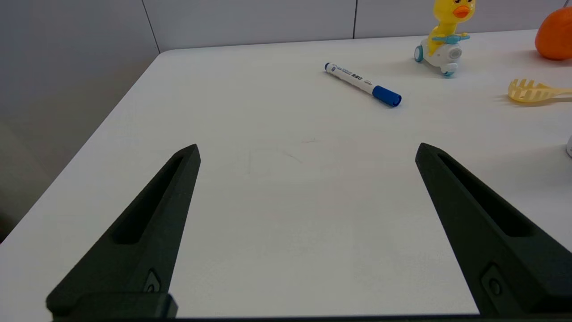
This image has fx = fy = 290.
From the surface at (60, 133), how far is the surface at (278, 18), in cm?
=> 62.5 centimetres
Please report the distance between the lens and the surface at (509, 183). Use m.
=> 0.268 metres
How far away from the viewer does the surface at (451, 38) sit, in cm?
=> 42.1 centimetres
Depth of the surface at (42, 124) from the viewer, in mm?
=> 710 millimetres
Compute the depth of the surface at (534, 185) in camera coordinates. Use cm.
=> 26.5 centimetres
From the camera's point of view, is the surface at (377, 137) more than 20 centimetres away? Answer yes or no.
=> yes
